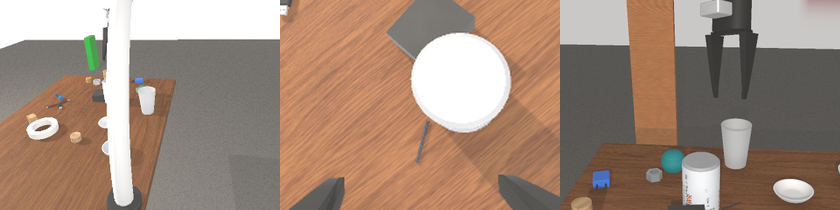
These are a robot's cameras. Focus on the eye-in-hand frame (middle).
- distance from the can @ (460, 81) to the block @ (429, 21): 111 mm
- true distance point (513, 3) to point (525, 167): 168 mm
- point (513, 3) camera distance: 380 mm
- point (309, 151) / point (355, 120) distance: 64 mm
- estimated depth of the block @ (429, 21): 355 mm
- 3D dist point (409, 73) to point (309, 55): 124 mm
